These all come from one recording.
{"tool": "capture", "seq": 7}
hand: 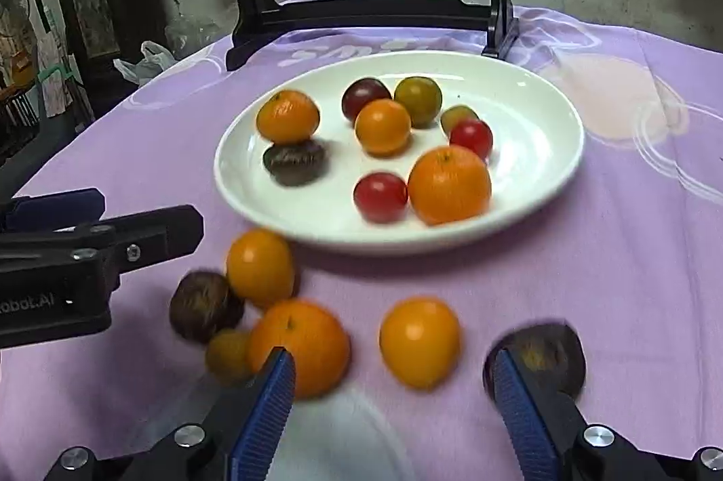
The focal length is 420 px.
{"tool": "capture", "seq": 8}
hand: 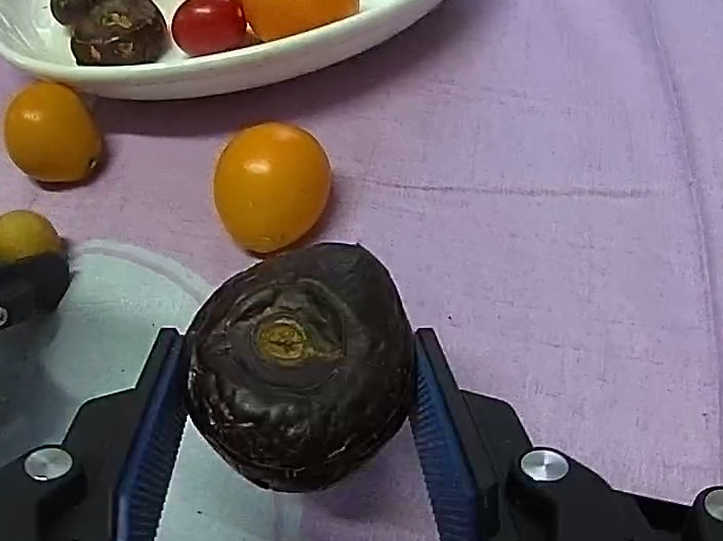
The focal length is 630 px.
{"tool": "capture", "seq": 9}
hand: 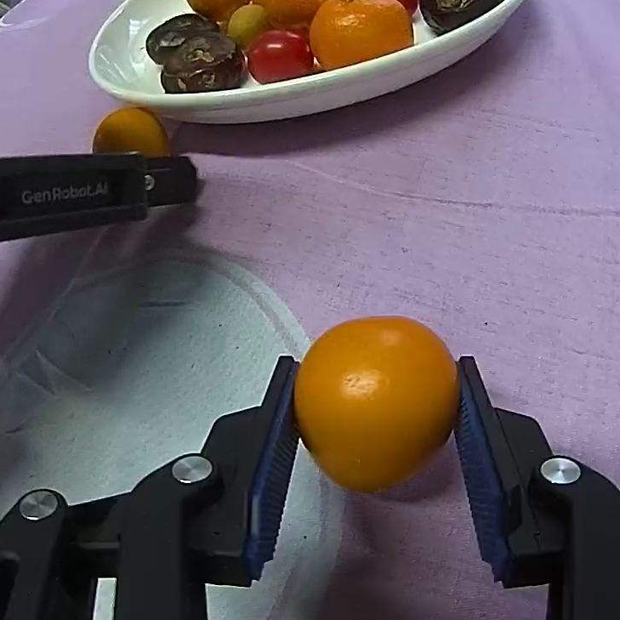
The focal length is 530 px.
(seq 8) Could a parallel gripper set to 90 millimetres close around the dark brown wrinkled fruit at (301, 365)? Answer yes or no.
yes

